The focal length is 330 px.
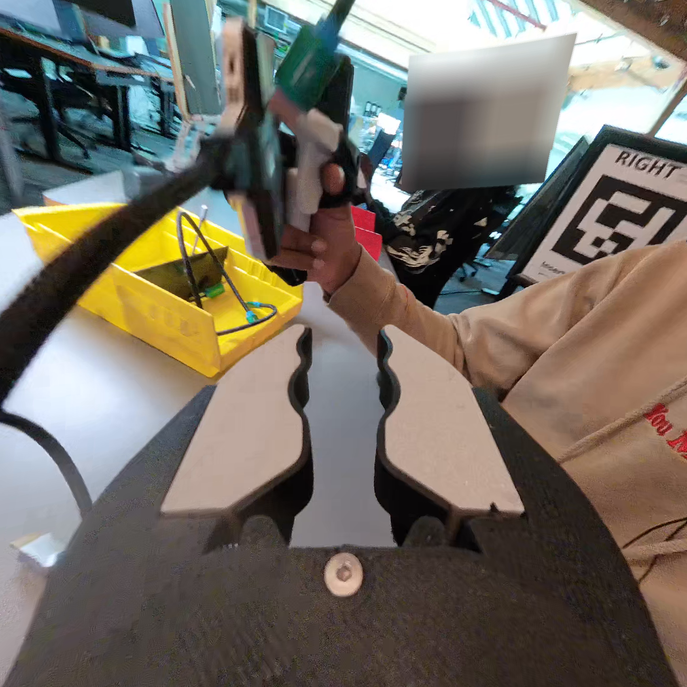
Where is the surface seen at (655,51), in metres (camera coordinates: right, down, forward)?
(3.845, -3.596, 4.080)

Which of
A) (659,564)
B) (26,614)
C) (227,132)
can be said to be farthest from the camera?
(659,564)

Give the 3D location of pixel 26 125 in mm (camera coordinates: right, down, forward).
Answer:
(-2877, -1976, 3034)

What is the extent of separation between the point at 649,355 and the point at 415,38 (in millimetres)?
6536

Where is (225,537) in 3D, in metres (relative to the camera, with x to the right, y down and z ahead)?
(-0.023, 0.038, 0.062)

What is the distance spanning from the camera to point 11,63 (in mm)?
2426

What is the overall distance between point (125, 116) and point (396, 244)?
3.79 m

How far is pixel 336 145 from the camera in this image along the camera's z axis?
0.22 metres

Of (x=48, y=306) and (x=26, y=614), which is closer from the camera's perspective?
(x=48, y=306)

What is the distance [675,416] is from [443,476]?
31.6cm

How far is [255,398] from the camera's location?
89 millimetres

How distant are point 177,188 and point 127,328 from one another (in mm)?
403

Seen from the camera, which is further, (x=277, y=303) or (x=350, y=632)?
(x=277, y=303)

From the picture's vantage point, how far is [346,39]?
5057 millimetres

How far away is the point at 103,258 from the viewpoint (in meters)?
0.08

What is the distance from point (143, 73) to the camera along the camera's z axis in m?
2.88

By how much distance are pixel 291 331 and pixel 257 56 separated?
0.407ft

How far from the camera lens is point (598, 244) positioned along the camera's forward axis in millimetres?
637

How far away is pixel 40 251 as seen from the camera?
0.41m

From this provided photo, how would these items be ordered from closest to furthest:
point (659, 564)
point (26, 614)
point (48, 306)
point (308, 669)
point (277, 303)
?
point (308, 669), point (48, 306), point (26, 614), point (659, 564), point (277, 303)

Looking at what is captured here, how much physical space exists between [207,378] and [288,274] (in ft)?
0.65

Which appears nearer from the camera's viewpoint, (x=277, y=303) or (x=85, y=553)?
(x=85, y=553)

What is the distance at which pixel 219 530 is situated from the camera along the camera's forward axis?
0.198 ft
